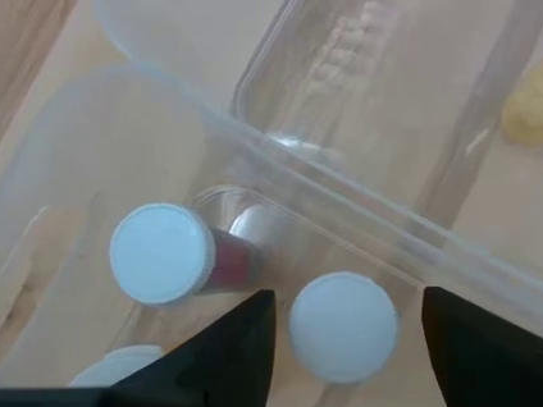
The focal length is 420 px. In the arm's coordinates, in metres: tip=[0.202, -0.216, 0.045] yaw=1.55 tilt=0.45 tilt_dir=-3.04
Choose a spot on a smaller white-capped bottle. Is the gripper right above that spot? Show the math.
Smaller white-capped bottle: pixel (343, 312)
Spot straight below the gripper: (346, 307)
Gap right in the image: about -0.001 m
Gap up in the image: about 0.000 m
Image right, in the arm's axes = (cos(yaw), sin(yaw)) = (cos(1.55), sin(1.55)) = (0.021, 1.000)
Image up, in the arm's axes = (-sin(yaw), cos(yaw)) = (-1.000, 0.021)
Move = gap right * image right + gap up * image up = -0.001 * (0.021, 1.000) + 0.000 * (-1.000, 0.021) = (0.000, -0.001) m
Target = tip + move = (0.202, -0.216) + (0.000, -0.001) = (0.202, -0.217) m
Length of the move = sqrt(0.000^2 + (-0.001)^2) = 0.001 m
Lined up (within 0.02 m)? 0.001 < 0.02, so yes
